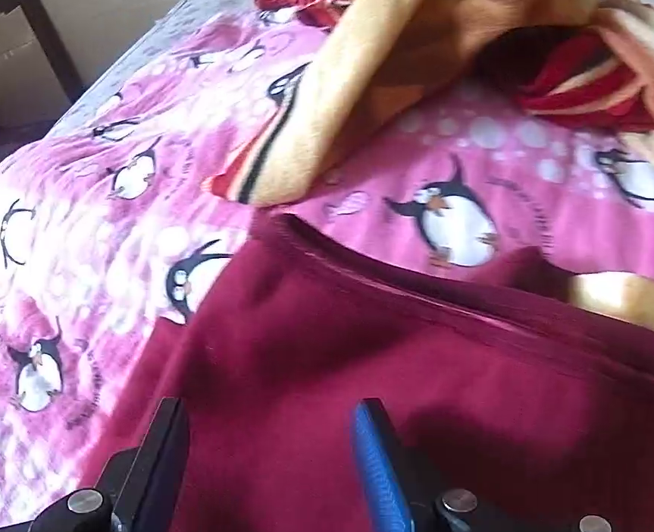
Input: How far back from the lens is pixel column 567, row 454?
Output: 10.6 cm
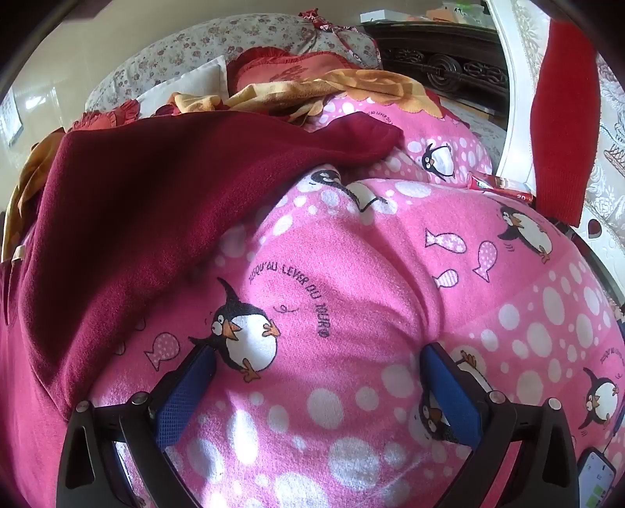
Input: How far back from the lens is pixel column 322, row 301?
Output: 9.7 cm
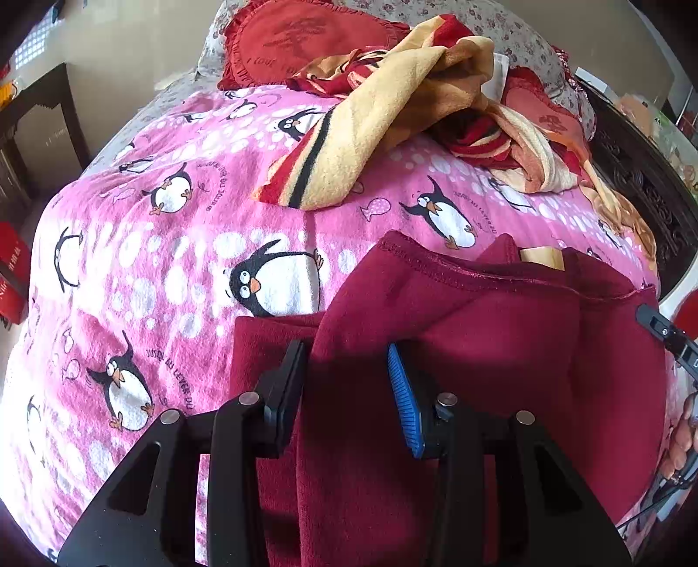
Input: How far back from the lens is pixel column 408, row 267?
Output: 10.5 cm
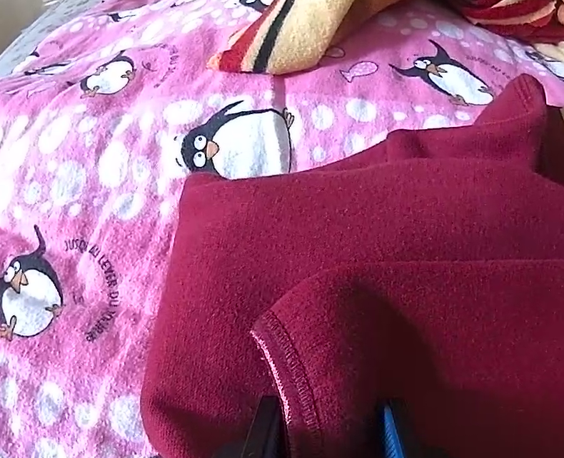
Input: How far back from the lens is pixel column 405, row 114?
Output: 18.7 cm
